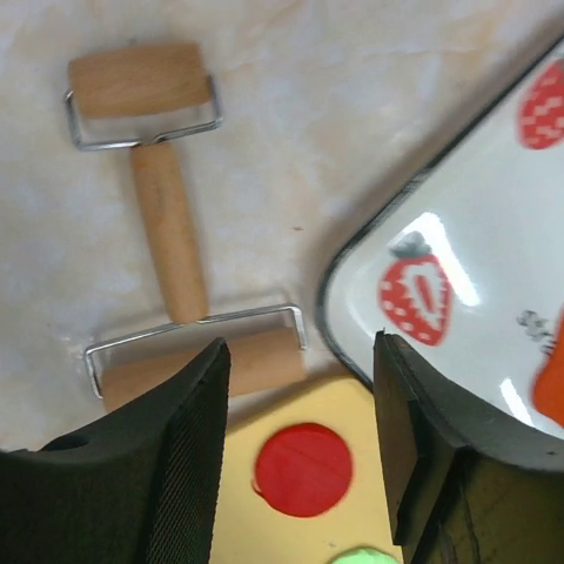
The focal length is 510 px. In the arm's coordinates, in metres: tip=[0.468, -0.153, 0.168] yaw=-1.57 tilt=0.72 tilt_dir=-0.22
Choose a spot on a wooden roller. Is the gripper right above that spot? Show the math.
Wooden roller: pixel (268, 364)
Where the gripper would land: (261, 275)
Offset right in the picture ≈ 0.000 m
Offset up in the picture ≈ -0.045 m
Picture right, in the arm's axes = (cos(yaw), sin(yaw)) = (cos(-1.57), sin(-1.57)) = (0.001, -1.000)
Picture up, in the arm's axes = (-sin(yaw), cos(yaw)) = (1.000, 0.001)
Move = offset right × picture right + offset up × picture up = 0.000 × (0.001, -1.000) + (-0.045) × (1.000, 0.001) = (-0.045, 0.000) m
Goal = tip + move = (0.468, -0.153) + (-0.045, 0.000) = (0.423, -0.153) m
Distance to move = √((-0.045)² + 0.000²) = 0.045 m
Lined up (within 0.02 m)? 0.045 ≥ 0.02, so no
